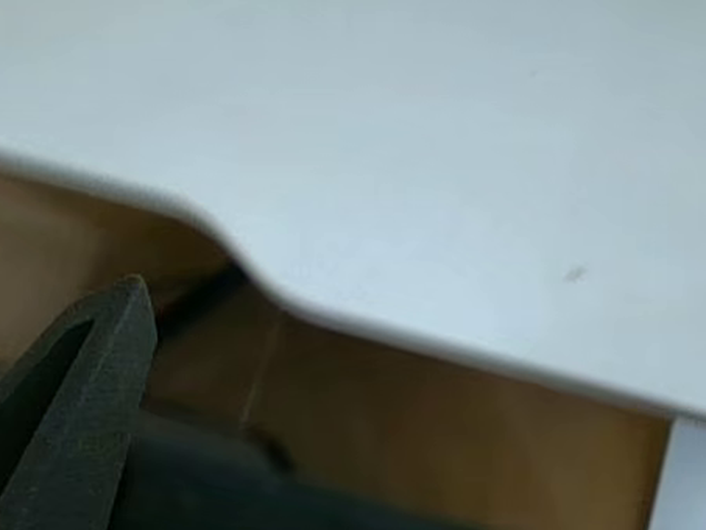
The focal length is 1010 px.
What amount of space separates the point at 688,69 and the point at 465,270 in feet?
0.402

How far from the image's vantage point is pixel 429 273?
1.225 ft

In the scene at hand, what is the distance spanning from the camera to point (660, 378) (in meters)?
0.350

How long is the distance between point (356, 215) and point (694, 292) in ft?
0.423

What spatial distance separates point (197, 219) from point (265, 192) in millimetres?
28

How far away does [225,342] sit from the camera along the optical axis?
3.447 ft

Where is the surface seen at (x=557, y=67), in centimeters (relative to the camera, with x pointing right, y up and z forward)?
(8.1, 7.7, 40.0)

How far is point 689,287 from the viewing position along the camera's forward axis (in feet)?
1.189

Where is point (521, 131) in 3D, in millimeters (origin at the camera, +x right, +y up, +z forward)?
(66, 51, 391)

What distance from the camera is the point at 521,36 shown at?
40.6 cm

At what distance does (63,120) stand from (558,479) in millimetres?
697

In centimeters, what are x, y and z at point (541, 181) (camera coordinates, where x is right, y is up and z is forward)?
(7.3, 3.1, 38.3)

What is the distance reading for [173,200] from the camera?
394mm

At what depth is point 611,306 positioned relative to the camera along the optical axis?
362mm

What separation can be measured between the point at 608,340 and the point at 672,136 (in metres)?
0.087

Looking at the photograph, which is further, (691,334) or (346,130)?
(346,130)

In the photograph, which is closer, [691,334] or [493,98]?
[691,334]

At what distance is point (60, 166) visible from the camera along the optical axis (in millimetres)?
403

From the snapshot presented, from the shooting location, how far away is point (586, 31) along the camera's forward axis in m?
0.404

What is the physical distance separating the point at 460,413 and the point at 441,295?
65.1 centimetres
